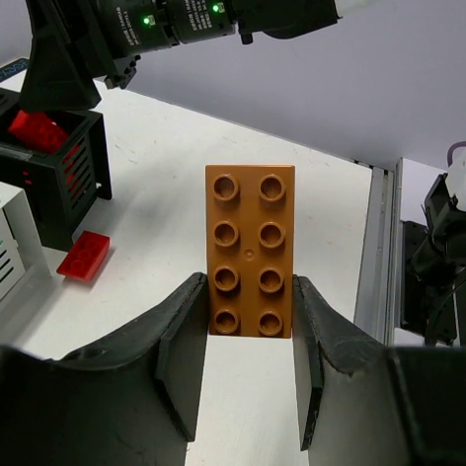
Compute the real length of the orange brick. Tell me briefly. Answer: About 6.1 cm, I think.
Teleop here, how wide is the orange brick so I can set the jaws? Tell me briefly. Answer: 3.0 cm or so.
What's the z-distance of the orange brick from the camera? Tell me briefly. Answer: Roughly 13.6 cm.
